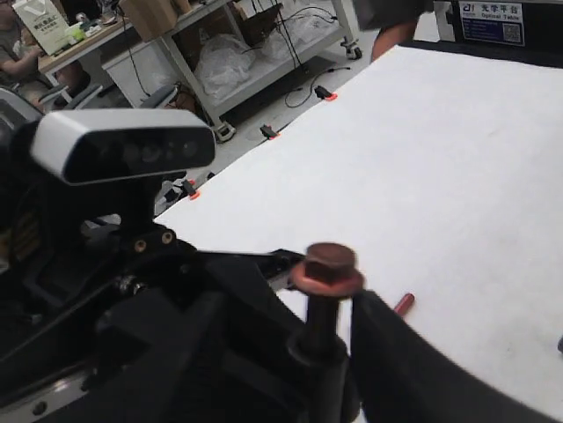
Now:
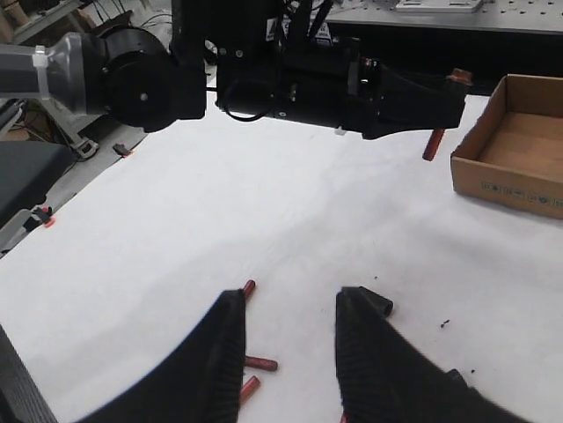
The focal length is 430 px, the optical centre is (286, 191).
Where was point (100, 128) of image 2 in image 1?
[240, 113]
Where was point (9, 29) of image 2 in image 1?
[173, 15]
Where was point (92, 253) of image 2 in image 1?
[230, 231]
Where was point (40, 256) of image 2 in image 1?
[182, 227]
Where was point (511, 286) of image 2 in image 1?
out of view
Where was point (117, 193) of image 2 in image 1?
[259, 174]
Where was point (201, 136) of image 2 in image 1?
[352, 123]
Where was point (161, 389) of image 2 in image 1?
on the gripper
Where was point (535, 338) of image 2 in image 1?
out of view
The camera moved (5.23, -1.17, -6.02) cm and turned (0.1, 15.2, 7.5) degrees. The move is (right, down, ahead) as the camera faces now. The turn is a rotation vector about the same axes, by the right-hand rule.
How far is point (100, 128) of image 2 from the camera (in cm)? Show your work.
In image 1: (240, 113)
Lens distortion: small
Corrected for the turn = (240, 113) rotated by (-0.1, -15.2, -7.5) degrees = (108, 123)
Shift in x = 108 − 100 = 8 px, too small to triangulate
Estimated depth ≈ 240.1 cm
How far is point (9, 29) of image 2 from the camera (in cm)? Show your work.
In image 1: (173, 15)
Lens distortion: small
Corrected for the turn = (173, 15) rotated by (-0.1, -15.2, -7.5) degrees = (13, 20)
Shift in y = 20 − 29 = -9 px, too small to triangulate
Estimated depth ≈ 186.8 cm
